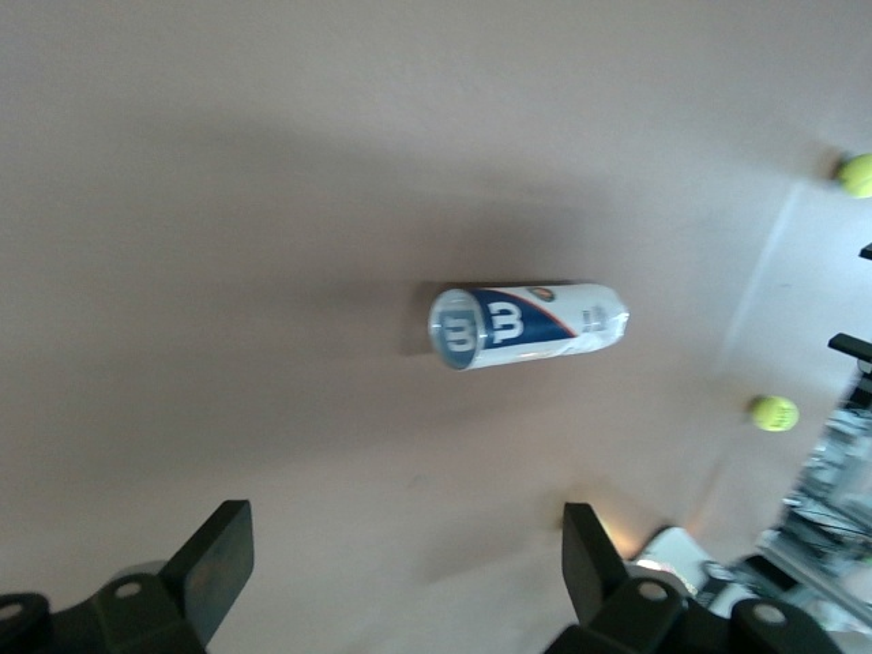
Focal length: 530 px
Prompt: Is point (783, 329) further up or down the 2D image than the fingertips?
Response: Point (783, 329) is further up in the 2D image.

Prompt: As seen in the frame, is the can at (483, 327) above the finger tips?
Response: Yes.

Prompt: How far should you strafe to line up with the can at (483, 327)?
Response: It comes to 47mm to the right.

